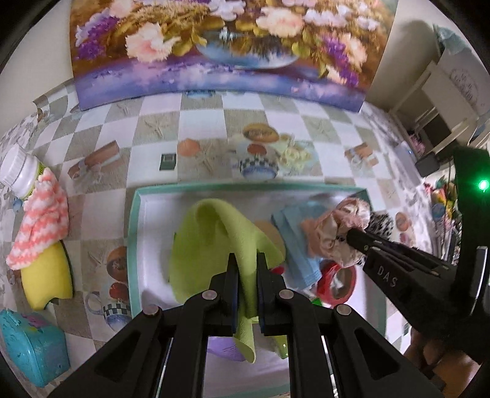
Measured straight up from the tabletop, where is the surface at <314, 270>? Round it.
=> ~3 cm
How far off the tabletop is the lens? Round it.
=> ~20 cm
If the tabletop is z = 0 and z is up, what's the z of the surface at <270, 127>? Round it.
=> ~0 cm
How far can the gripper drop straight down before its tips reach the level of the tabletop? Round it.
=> ~7 cm
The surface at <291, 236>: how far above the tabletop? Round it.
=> ~2 cm
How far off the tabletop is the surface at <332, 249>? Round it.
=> ~4 cm
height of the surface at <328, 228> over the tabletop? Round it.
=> ~5 cm
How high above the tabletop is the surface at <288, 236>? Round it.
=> ~2 cm
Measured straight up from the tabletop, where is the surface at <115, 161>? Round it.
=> ~0 cm
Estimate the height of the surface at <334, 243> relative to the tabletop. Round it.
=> ~5 cm
